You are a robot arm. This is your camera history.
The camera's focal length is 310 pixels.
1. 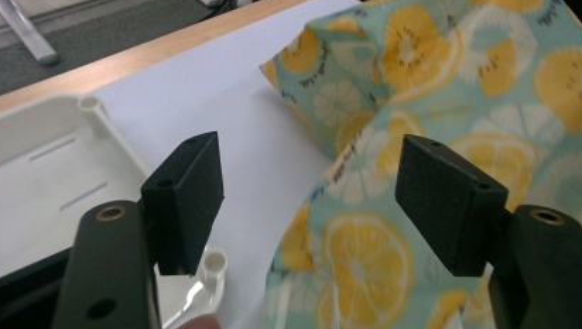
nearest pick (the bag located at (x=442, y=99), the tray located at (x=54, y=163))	The bag
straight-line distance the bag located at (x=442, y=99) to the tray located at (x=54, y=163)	11.2 inches
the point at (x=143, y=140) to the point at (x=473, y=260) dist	10.5 inches
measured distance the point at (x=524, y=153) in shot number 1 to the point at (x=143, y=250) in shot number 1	6.3 inches
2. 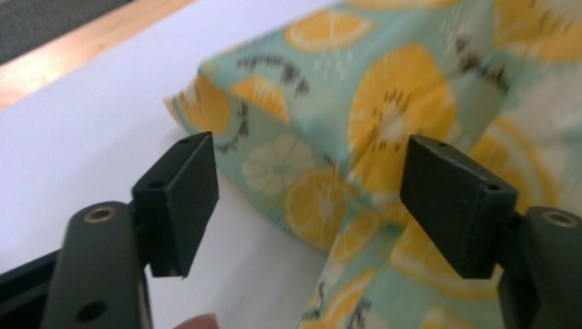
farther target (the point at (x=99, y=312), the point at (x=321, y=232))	The point at (x=321, y=232)
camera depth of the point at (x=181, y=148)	3.7 inches
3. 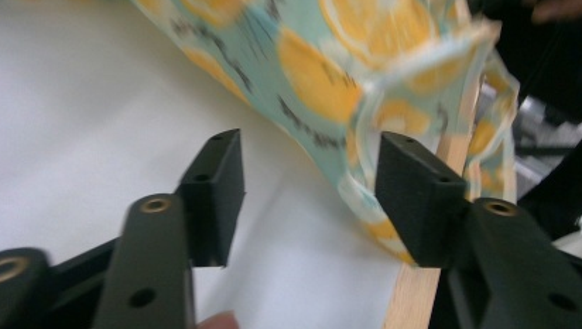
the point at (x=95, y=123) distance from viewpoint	6.4 inches
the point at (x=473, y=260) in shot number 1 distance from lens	3.1 inches
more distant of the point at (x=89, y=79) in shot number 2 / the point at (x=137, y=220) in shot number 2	The point at (x=89, y=79) in shot number 2
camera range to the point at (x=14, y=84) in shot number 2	9.6 inches
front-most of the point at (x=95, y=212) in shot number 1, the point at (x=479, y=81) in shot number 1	The point at (x=95, y=212) in shot number 1
